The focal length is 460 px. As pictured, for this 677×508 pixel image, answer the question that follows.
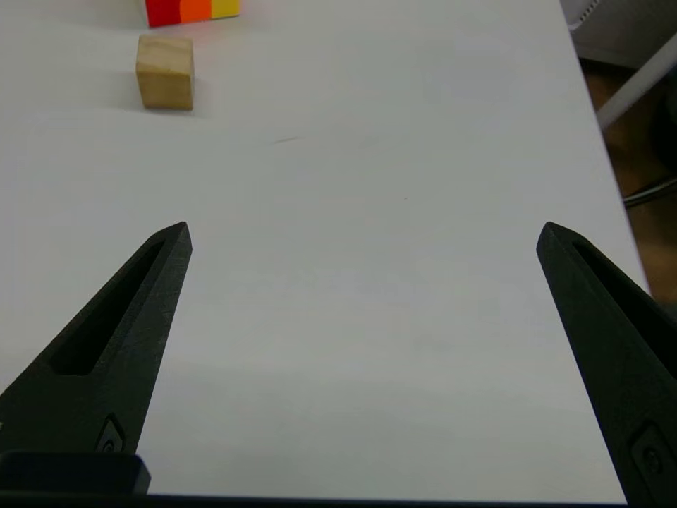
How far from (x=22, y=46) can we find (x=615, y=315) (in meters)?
0.310

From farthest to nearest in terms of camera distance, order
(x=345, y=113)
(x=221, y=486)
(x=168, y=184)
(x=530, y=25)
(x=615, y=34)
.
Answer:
1. (x=615, y=34)
2. (x=530, y=25)
3. (x=345, y=113)
4. (x=168, y=184)
5. (x=221, y=486)

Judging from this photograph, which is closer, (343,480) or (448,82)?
(343,480)

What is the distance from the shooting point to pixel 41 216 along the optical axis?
0.667ft

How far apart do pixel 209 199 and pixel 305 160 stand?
6.1cm

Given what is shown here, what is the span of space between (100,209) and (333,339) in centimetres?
12.7

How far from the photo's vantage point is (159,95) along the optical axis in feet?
0.799

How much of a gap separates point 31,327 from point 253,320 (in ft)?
0.298

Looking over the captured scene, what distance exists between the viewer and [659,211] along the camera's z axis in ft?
4.340

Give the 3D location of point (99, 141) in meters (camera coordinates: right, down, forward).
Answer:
(-0.124, -0.058, 0.230)

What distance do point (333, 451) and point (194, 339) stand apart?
0.250 ft

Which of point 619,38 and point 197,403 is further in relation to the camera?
point 619,38

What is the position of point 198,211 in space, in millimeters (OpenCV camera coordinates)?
(-71, -21, 227)

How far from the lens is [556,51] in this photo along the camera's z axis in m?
0.384

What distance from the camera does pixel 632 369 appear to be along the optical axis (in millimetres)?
87

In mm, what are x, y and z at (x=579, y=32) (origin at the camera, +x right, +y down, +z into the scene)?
(716, -661, 1382)

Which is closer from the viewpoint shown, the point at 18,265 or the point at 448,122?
the point at 18,265

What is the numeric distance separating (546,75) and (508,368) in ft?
0.831

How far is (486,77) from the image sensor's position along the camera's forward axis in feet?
1.120

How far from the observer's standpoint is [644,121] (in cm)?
147.0

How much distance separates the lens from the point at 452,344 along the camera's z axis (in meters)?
0.226

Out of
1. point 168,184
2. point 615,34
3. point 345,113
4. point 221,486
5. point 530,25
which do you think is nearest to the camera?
point 221,486

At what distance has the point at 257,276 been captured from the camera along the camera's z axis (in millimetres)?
219
